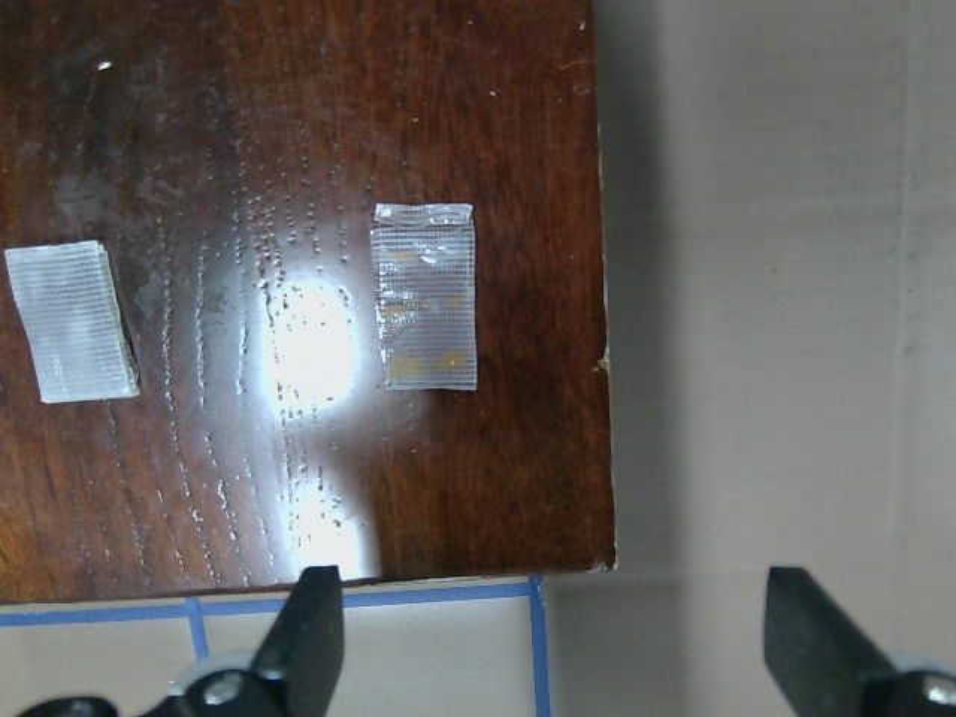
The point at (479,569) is 0.000 m above the table.
